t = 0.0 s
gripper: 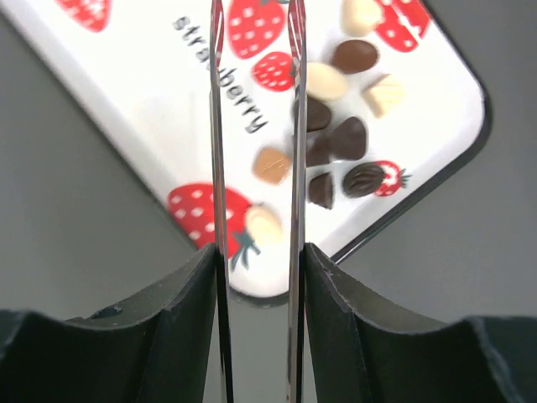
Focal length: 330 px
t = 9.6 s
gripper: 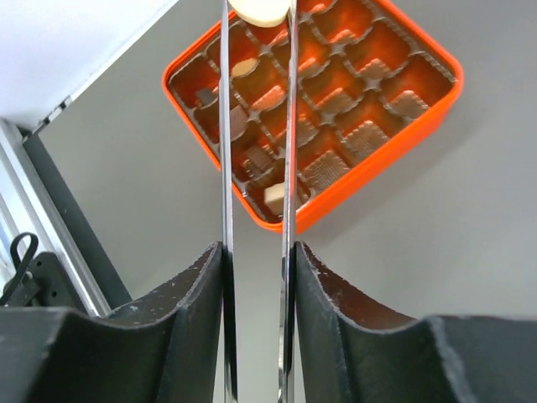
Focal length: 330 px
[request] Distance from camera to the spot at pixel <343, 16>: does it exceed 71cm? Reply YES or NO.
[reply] NO
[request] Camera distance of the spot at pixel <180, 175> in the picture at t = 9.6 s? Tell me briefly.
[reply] Close to 33.6cm.
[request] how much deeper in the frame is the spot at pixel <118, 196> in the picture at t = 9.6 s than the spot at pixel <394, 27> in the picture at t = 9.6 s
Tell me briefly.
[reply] Something like 10.0cm.
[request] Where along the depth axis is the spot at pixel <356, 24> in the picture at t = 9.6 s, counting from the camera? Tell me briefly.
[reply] Maybe 29.1cm.
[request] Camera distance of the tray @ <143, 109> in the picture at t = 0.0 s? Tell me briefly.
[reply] About 26.0cm from the camera.
